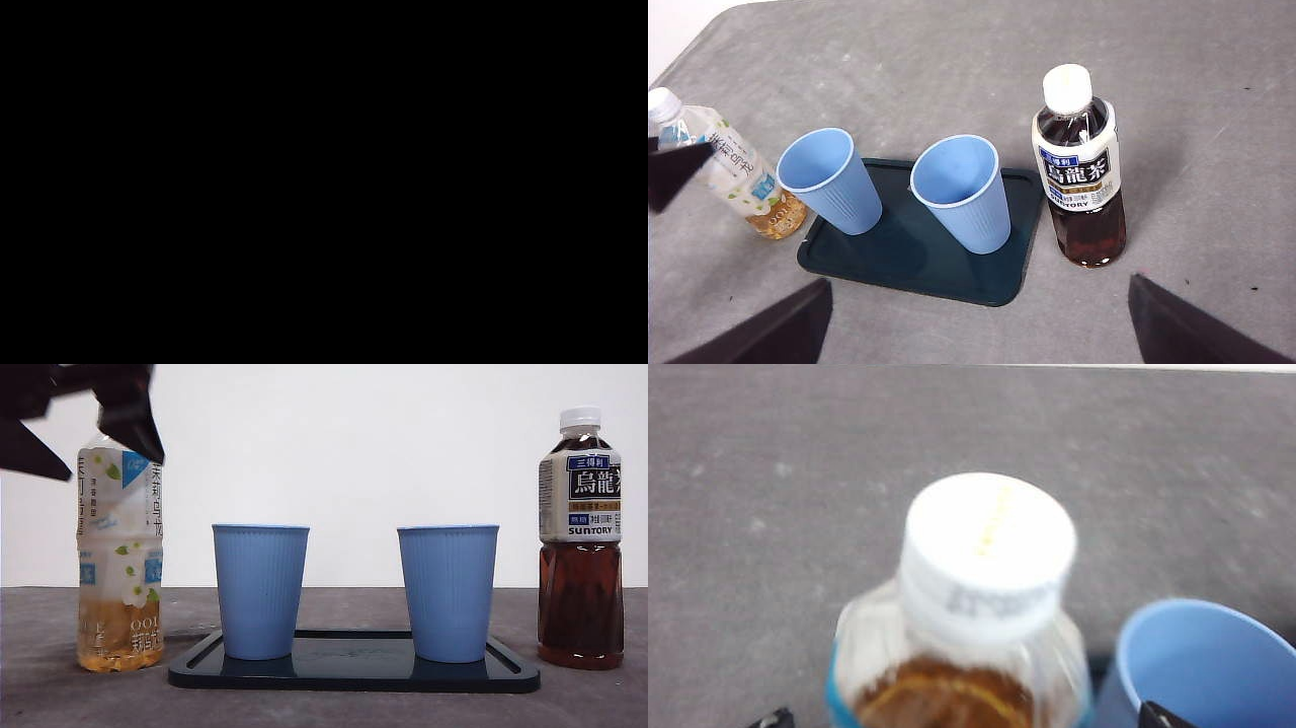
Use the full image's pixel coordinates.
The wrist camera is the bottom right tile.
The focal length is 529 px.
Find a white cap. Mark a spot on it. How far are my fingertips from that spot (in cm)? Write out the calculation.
Where the fingertips would meet: pixel (973, 720), depth: about 12.3 cm
White cap: pixel (989, 541), depth: about 10.3 cm
Ahead = object depth - fingertip depth = 10.3 - 12.3 = -2.0 cm
Right of the fingertips: about 0.3 cm
Down from the fingertips: about -4.0 cm
Straight-line distance = sqrt(ahead^2 + right^2 + down^2) = sqrt((-2.0)^2 + 0.3^2 + (-4.0)^2) = 4.5 cm
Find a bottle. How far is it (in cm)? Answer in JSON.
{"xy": [960, 709], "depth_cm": 11.6}
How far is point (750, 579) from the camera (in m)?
0.354
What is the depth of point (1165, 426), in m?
0.568
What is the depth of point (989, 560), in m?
0.102
